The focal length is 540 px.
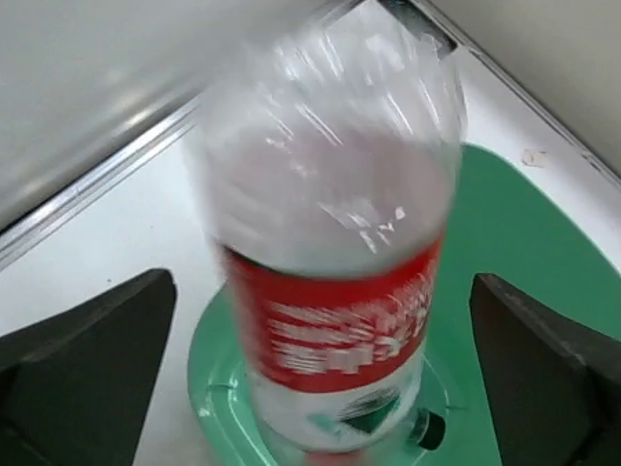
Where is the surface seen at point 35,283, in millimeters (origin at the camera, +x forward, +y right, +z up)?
(470, -233, -43)

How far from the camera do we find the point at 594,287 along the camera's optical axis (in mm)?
283

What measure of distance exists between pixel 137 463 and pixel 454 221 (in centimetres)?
31.6

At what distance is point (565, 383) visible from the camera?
3.38 inches

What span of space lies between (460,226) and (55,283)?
344mm

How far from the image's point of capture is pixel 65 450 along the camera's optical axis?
0.10 meters

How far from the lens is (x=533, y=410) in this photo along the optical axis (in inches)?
3.94

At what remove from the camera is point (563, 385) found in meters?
0.09

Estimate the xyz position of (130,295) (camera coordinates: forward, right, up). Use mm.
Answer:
(126, -41, -14)

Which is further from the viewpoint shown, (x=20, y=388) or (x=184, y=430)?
(x=184, y=430)

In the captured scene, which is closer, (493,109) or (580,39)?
(580,39)

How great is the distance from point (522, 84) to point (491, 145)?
4.03 inches

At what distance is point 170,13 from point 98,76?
78mm

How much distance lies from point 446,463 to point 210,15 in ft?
1.43

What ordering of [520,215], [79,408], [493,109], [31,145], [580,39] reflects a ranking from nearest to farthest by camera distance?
[79,408] → [520,215] → [31,145] → [580,39] → [493,109]

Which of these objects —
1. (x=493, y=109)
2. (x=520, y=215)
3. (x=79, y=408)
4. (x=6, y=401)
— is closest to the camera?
(x=6, y=401)

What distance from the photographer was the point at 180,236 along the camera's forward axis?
50.1 cm

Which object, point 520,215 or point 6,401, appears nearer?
point 6,401

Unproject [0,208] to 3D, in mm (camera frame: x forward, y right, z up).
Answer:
(486, -272, 21)

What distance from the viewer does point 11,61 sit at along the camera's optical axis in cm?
36.1

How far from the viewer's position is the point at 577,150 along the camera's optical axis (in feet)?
2.00

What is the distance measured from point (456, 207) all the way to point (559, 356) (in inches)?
9.32

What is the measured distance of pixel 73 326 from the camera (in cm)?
10.5
